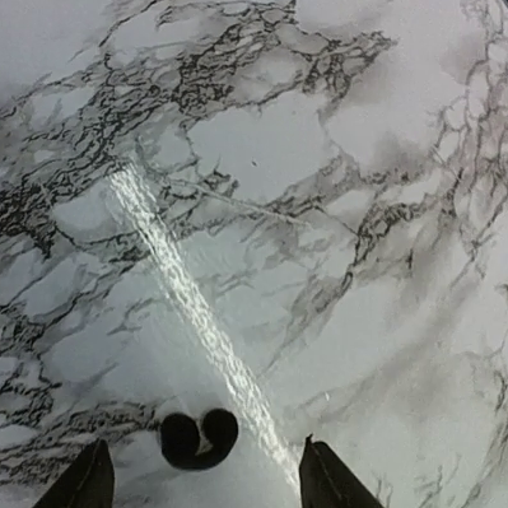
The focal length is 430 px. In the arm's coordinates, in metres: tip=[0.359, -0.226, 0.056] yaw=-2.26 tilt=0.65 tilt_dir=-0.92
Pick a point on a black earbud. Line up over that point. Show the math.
Black earbud: at (178, 429)
Spot straight below the gripper: (184, 425)
Error right in the image ≈ -0.002 m
Error up in the image ≈ -0.002 m
Image right, in the arm's axes = (cos(yaw), sin(yaw)) = (cos(-2.26), sin(-2.26)) = (-0.636, -0.772)
Image up, in the arm's axes = (-sin(yaw), cos(yaw)) = (0.772, -0.636)
Move = error right × image right + error up × image up = -0.002 × (-0.636, -0.772) + (-0.002) × (0.772, -0.636) = (0.000, 0.003) m
New position = tip + move = (0.359, -0.226) + (0.000, 0.003) = (0.359, -0.223) m
Length of the move = √(0.000² + 0.003²) = 0.003 m
Lined up before the move (within 0.02 m)? 0.003 < 0.02, so yes
